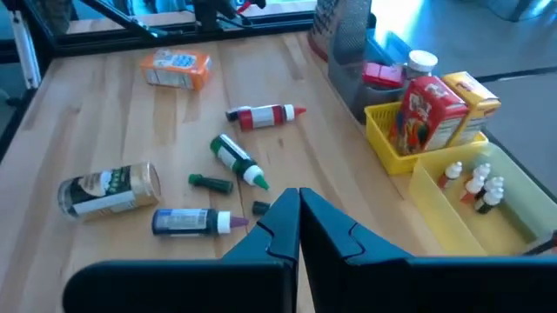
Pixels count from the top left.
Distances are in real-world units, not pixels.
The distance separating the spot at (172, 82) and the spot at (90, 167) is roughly 22 centimetres.
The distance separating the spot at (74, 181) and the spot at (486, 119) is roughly 55 centimetres.
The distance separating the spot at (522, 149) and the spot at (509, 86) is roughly 64 centimetres.
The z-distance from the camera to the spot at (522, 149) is 158 centimetres.
